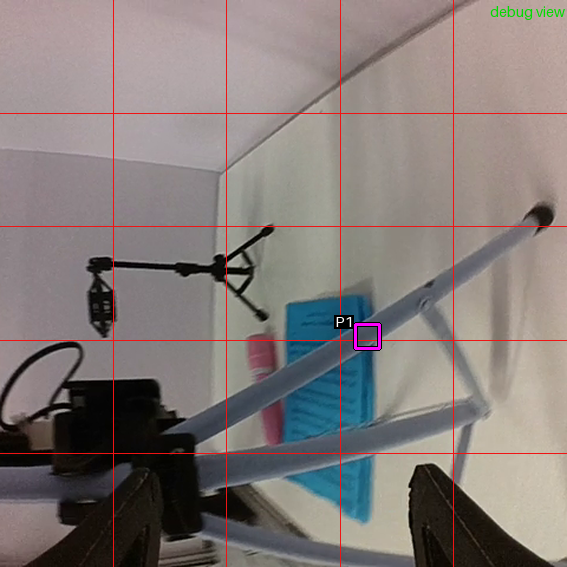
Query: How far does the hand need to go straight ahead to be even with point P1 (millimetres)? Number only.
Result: 119
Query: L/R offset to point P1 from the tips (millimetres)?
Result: right 45
